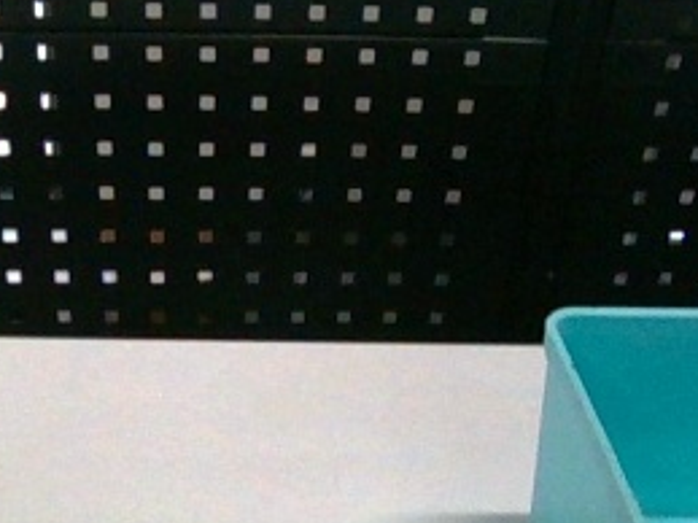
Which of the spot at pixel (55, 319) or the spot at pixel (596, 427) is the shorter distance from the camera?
The spot at pixel (596, 427).
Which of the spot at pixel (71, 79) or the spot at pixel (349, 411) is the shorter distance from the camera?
The spot at pixel (349, 411).
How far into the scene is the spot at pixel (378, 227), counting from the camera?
0.820 meters.
